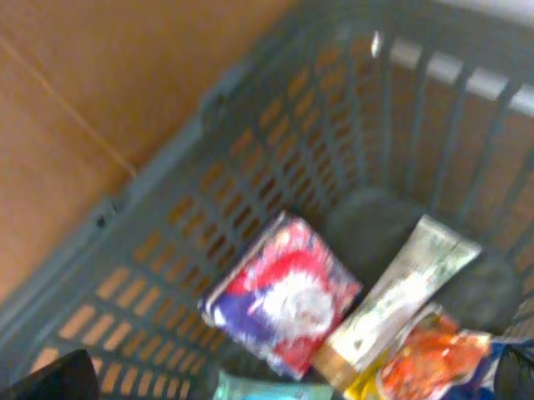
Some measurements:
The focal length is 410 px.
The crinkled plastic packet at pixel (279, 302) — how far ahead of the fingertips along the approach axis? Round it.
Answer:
Approximately 24 cm.
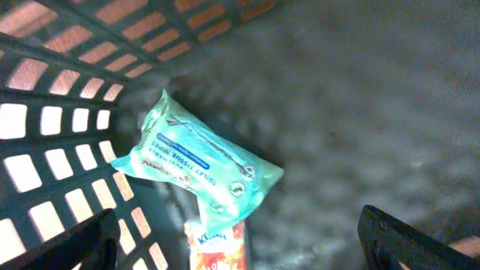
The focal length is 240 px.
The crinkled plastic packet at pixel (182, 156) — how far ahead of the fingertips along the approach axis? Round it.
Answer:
Approximately 9 cm.
